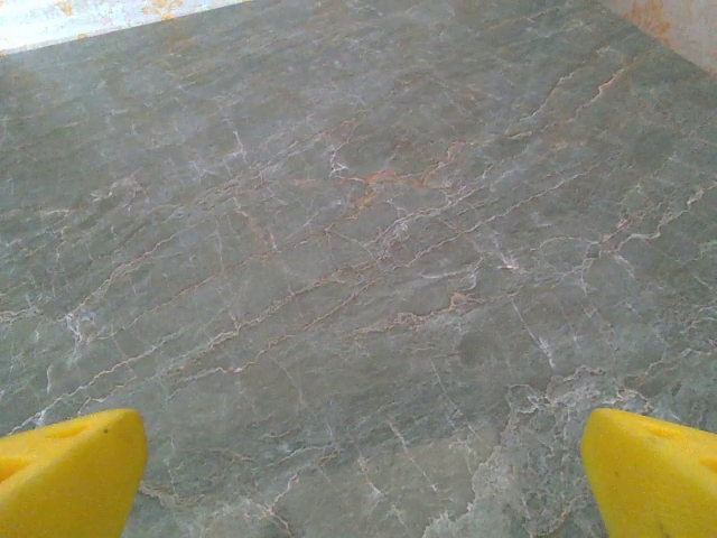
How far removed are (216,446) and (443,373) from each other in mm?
83

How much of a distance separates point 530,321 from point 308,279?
0.302 ft

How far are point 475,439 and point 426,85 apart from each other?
0.697ft

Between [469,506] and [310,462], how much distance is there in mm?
52

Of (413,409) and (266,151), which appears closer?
(413,409)

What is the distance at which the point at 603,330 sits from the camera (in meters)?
0.162

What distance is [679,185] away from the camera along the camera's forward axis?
0.202m

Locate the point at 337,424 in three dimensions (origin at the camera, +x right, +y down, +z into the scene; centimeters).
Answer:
(-0.9, 5.5, 15.1)

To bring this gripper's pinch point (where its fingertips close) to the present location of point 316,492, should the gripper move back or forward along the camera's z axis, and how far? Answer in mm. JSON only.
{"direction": "forward", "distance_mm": 46}

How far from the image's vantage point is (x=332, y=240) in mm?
202

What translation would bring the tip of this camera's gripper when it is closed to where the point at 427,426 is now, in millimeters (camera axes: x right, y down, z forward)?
(21, 19, 54)

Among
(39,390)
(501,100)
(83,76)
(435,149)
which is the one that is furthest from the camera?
(83,76)

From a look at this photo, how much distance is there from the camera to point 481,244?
19.2 centimetres

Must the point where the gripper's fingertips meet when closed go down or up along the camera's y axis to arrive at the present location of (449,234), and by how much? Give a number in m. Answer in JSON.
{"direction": "up", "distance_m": 0.049}

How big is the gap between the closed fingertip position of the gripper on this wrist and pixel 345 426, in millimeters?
61

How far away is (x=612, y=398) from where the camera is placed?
147 millimetres

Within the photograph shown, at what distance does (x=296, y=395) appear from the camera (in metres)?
0.159

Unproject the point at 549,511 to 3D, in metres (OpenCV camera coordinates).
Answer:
(0.056, 0.073, 0.129)

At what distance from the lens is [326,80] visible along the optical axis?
0.944 ft

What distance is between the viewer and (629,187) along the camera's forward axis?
0.669ft

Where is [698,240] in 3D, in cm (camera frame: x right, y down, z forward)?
(14.1, -1.0, 18.2)

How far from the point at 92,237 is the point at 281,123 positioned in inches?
4.75

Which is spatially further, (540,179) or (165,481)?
(540,179)

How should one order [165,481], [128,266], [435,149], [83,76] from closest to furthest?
[165,481]
[128,266]
[435,149]
[83,76]

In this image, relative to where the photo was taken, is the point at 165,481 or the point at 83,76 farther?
the point at 83,76

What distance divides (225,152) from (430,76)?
13.7 cm

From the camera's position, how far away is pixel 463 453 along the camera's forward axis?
0.141 m
